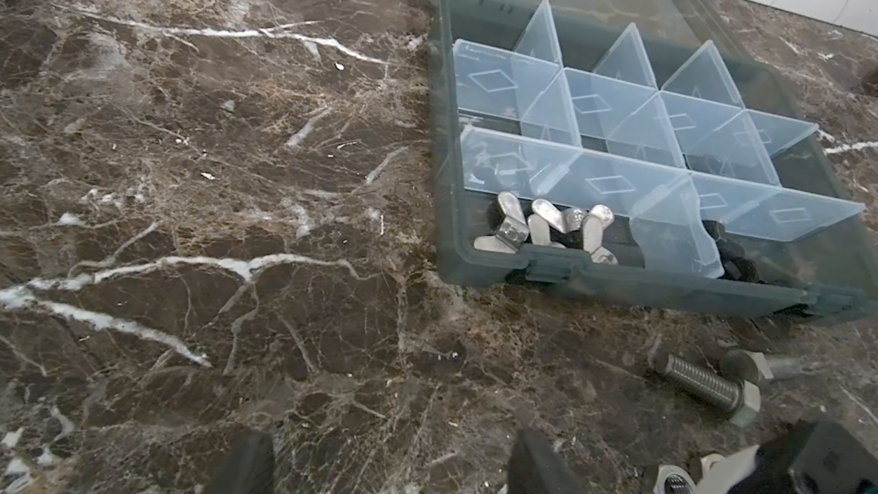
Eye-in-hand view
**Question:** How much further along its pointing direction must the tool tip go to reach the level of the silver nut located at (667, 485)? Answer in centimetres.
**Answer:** 9.2

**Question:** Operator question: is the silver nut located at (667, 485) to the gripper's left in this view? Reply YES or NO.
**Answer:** NO

